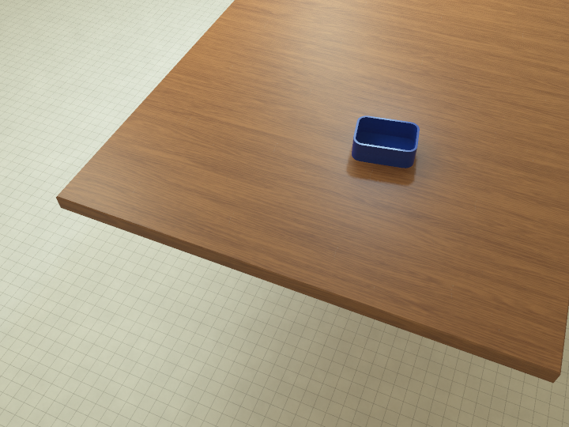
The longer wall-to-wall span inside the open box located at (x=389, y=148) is 0.10 m.
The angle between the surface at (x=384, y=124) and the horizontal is 90°.
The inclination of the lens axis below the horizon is 50°.
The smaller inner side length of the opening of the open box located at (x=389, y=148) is 0.07 m.
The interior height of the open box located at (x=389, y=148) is 0.03 m.
